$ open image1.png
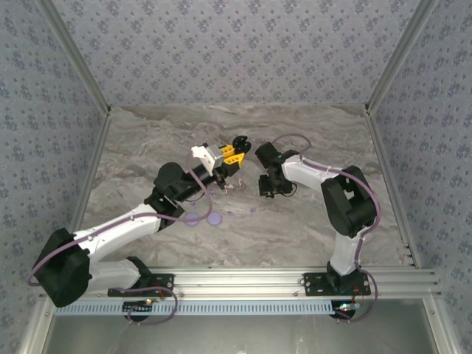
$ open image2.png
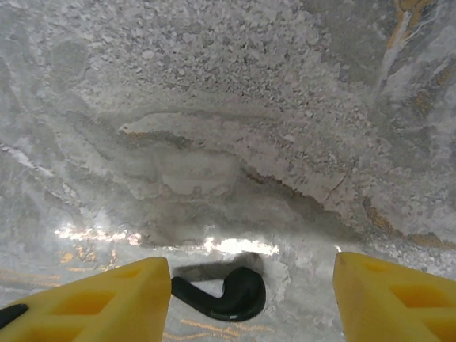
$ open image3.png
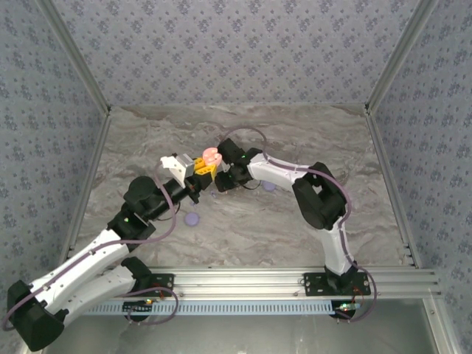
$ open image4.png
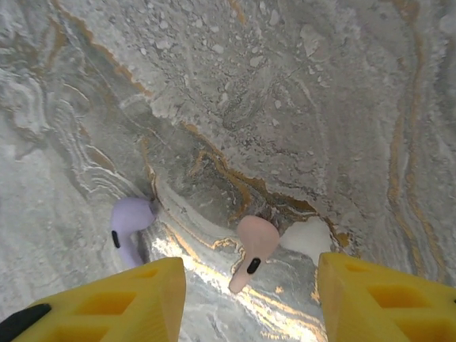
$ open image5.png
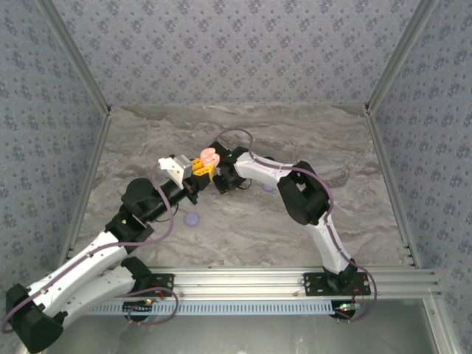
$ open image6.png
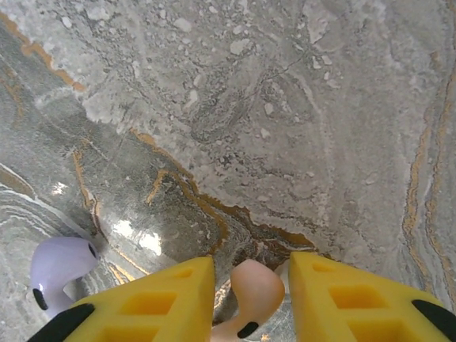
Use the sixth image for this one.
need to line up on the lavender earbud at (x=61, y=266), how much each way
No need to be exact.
53 millimeters to the left, 7 millimeters up.
